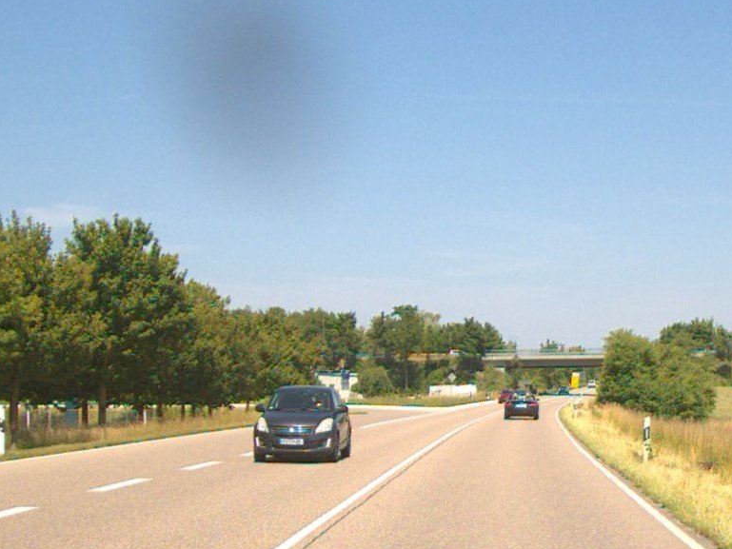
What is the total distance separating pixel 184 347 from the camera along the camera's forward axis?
59976 mm

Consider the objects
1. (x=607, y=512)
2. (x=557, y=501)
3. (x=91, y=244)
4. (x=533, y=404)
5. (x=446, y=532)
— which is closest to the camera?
(x=446, y=532)

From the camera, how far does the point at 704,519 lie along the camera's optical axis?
54.3 feet

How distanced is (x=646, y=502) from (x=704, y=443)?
571 inches

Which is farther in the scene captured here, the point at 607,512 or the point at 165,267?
the point at 165,267

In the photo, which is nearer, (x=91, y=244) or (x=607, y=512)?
(x=607, y=512)

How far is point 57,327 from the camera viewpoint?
48.4 meters

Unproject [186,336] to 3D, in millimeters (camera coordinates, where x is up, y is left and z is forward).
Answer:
(-2305, 6894, 60326)

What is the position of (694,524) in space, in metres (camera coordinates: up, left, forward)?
(-2.68, -3.68, 16.92)

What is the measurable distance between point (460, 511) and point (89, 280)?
3242cm

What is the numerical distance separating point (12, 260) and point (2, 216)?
9114 mm

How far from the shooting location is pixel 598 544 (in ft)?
48.8

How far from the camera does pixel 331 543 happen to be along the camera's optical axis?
1494cm

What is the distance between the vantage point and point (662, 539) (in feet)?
50.4

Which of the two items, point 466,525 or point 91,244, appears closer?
point 466,525

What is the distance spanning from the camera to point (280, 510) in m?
18.9

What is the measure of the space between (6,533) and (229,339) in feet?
209

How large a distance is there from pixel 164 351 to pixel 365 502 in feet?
130

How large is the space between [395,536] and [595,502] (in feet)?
17.4

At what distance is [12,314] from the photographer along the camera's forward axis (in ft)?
131

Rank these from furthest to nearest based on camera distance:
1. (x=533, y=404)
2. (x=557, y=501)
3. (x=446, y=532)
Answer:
1. (x=533, y=404)
2. (x=557, y=501)
3. (x=446, y=532)

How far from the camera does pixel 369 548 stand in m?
14.5

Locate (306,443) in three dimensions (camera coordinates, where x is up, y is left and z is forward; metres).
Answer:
(-3.38, 1.23, 32.37)
